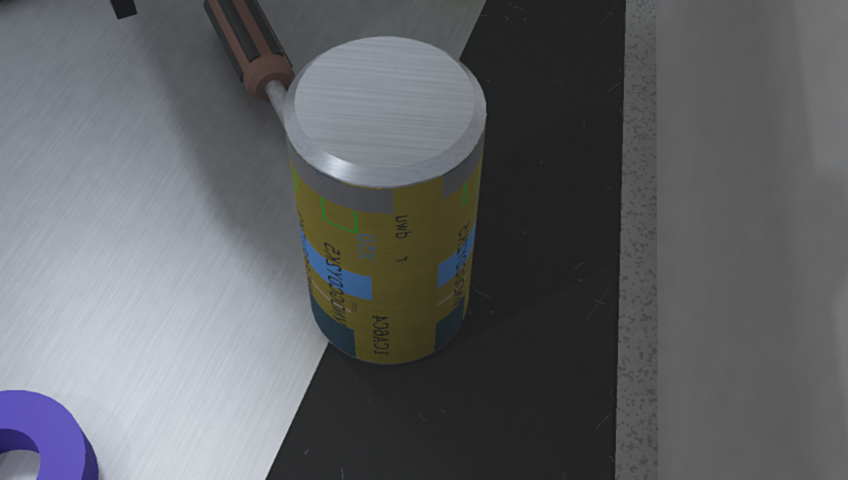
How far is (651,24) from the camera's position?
5.728 ft

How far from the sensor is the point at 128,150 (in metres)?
0.458

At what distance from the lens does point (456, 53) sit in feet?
1.640

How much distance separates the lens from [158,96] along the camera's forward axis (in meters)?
0.479

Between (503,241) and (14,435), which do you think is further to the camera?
(503,241)

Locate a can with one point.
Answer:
(386, 193)

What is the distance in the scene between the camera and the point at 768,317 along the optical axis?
33.64 inches

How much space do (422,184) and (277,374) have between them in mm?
129

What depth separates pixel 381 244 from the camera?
322 millimetres

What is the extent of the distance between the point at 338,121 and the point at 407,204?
0.034m

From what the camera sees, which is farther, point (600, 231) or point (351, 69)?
point (600, 231)

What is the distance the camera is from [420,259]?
0.333 m

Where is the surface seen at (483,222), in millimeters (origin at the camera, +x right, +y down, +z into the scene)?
(27, -8, 438)

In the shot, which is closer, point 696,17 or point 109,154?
point 109,154

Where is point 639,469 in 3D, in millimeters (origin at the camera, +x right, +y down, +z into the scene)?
(278, 296, 1254)

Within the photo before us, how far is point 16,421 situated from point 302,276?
0.126 m

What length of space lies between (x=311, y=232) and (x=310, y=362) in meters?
0.077

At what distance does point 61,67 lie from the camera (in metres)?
0.490
